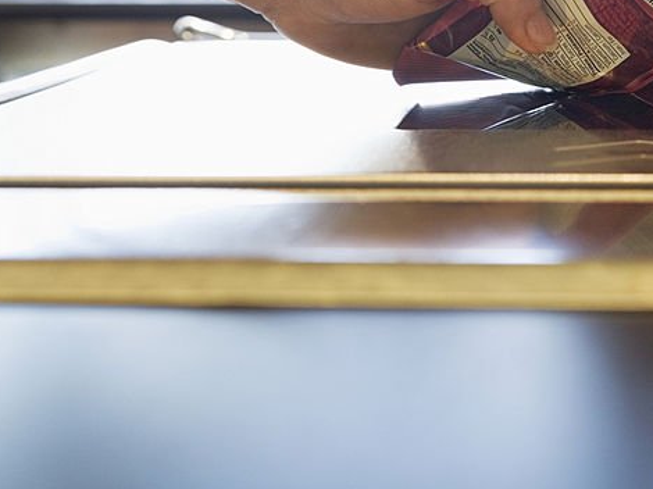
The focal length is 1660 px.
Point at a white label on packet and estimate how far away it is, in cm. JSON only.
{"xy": [563, 60], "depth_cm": 64.9}
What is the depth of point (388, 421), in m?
0.480
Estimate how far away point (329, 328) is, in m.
0.468
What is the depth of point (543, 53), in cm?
64.8
